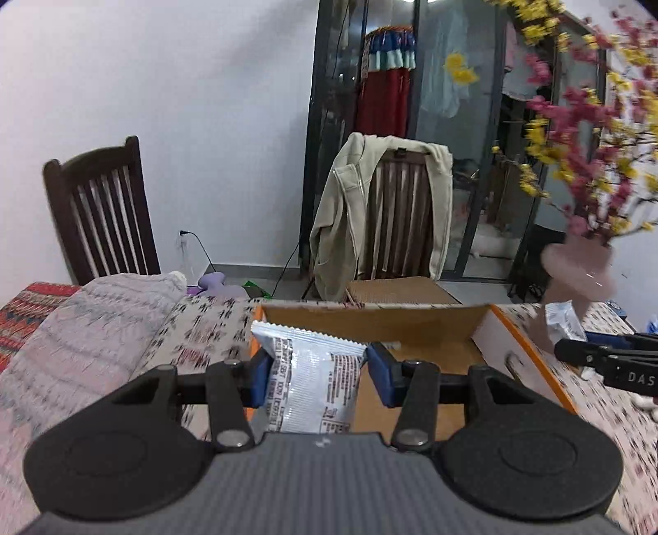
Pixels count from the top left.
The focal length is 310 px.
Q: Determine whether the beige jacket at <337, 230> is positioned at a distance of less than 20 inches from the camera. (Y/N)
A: N
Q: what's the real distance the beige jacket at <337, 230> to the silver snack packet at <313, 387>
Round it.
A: Approximately 38 inches.
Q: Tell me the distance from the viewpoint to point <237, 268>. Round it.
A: Estimated at 69 inches.
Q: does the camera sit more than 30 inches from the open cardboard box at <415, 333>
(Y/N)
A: N
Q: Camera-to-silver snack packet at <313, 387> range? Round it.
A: Depth: 5 inches.
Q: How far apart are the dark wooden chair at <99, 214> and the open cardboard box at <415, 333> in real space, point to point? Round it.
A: About 30 inches apart.
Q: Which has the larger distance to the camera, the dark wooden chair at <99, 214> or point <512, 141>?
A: Point <512, 141>, by depth.
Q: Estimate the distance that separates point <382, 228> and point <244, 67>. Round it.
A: Somewhere around 41 inches.
